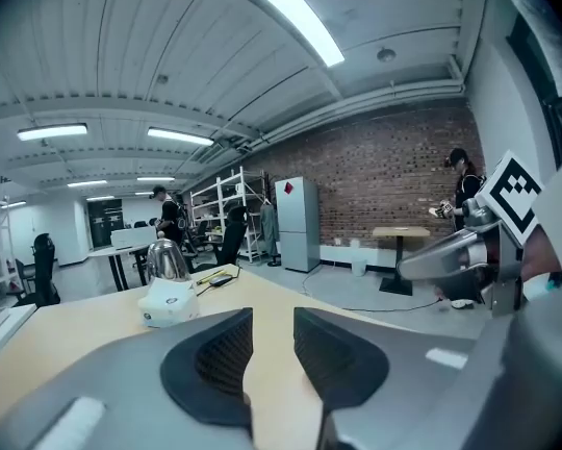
Quick one: depth of point (206, 116), in feet? Return JSON.
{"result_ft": 7.5}
What distance is point (340, 228) from the camera at, in feet? Return JSON.
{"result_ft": 8.6}
What's the straight distance from point (282, 307) over to point (312, 266), in feet? Return JSON.
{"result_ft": 7.5}
So how far away from us is point (253, 147) in this picture, in feet? Return JSON.
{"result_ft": 10.6}
If you measured straight from point (349, 109) to point (254, 90) with a ruler, what would you get, in feet? Return JSON.
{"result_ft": 4.7}
Of the two, point (254, 90) and point (282, 307), which one is farther back? Return JSON.
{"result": "point (254, 90)"}
What is the true 3D distance from point (206, 116) to point (340, 228), in feet? Return JSON.
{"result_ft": 10.0}
